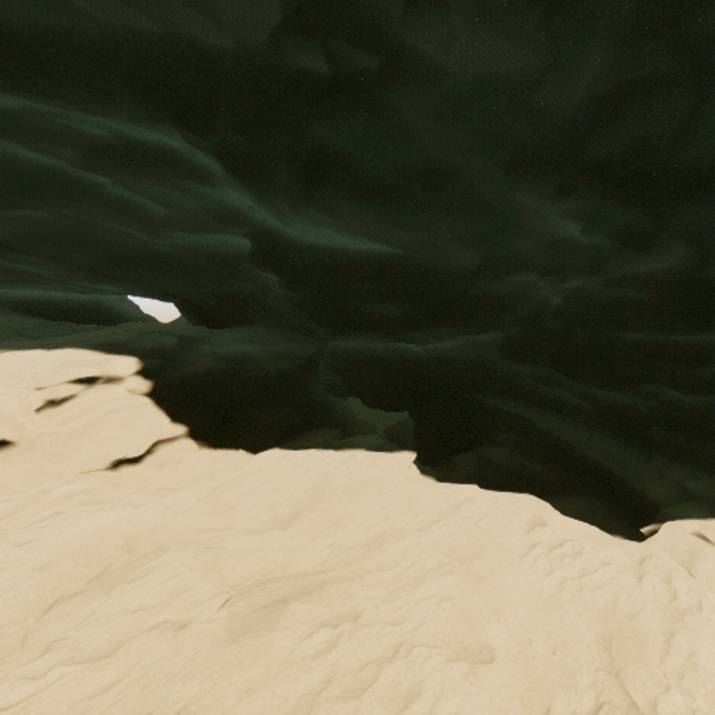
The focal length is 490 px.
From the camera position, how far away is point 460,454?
544 inches

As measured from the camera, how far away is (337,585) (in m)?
4.00

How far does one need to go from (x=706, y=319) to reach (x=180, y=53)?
8.70 meters

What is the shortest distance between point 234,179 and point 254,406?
4.01 metres

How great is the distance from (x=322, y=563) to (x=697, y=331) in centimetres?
735

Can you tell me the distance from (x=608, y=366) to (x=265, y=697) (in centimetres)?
928

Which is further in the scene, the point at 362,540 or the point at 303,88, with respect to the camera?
the point at 303,88

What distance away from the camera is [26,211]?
1028 cm

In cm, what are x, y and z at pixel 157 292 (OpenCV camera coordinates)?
(-579, -188, 1462)

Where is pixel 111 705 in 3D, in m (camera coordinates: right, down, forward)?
(-1.47, 2.09, 3.04)

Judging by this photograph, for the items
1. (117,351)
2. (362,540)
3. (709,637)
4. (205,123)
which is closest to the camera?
(709,637)

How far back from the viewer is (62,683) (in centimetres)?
333

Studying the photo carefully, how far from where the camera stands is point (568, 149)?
612 centimetres

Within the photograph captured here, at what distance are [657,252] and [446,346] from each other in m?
7.35

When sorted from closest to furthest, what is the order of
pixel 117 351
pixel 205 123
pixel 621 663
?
pixel 621 663
pixel 205 123
pixel 117 351

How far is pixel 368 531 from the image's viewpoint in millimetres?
5446

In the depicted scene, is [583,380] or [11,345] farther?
[583,380]

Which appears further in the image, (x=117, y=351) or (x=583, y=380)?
(x=583, y=380)

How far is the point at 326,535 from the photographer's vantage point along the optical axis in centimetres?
558

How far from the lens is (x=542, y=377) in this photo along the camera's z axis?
12.9m

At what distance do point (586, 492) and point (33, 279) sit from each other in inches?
597

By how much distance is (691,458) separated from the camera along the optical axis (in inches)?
473

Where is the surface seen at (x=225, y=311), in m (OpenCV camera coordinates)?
(-4.00, -1.40, 15.23)
